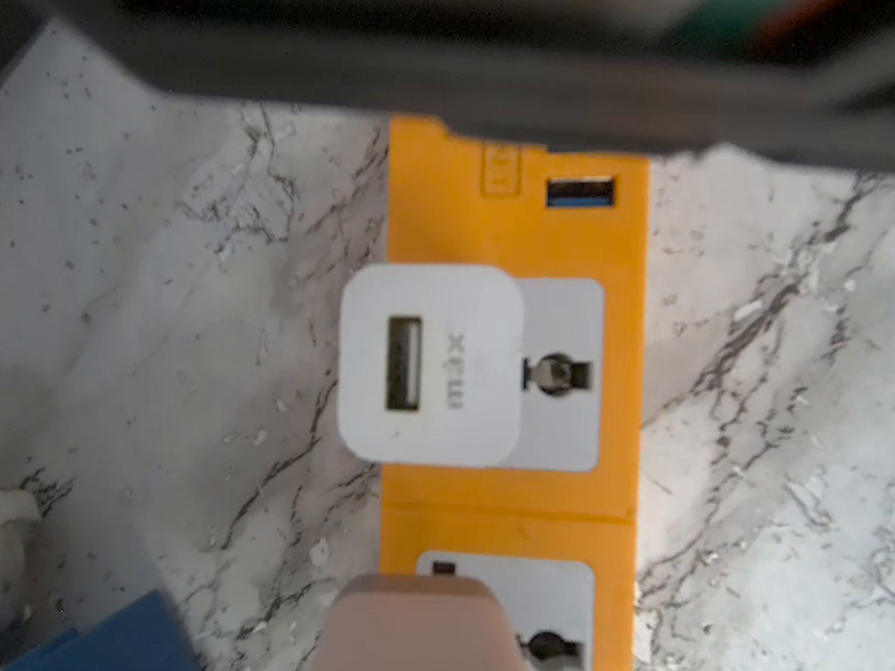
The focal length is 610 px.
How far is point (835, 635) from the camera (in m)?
0.138
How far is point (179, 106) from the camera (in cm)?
16.1
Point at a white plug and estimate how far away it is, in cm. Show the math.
Position in the image: (428, 405)
Edges: (340, 360), (521, 368)
Apparent size = sqrt((521 - 340)^2 + (368 - 360)^2) = 181 px
Actual size: about 2.4 cm
Depth = focal length * actual size / apparent size = 610 * 2.4 / 181 = 8.1 cm
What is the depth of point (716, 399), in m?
0.141
